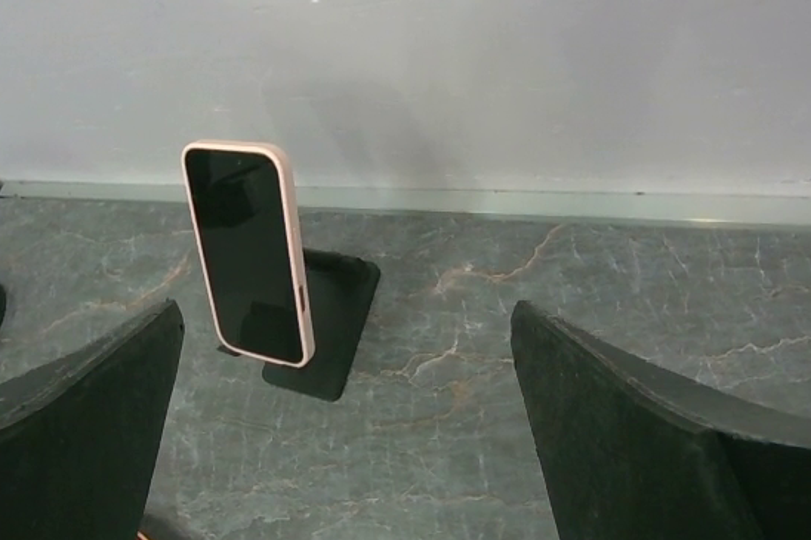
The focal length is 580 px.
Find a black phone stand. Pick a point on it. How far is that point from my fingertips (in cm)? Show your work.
Where the fingertips would meet: pixel (346, 315), depth ≈ 14.9 cm
Black phone stand: pixel (342, 281), depth ≈ 47.5 cm
Ahead = object depth − fingertip depth = 47.5 − 14.9 = 32.6 cm
Right of the fingertips ≈ -0.7 cm
Down from the fingertips ≈ 1.8 cm
Straight-line distance = √(ahead² + right² + down²) = √(32.6² + (-0.7)² + 1.8²) = 32.7 cm
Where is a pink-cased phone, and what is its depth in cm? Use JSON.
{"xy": [219, 145], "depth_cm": 33.8}
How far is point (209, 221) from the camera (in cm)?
36.5
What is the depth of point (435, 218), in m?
0.479
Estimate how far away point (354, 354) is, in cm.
44.9
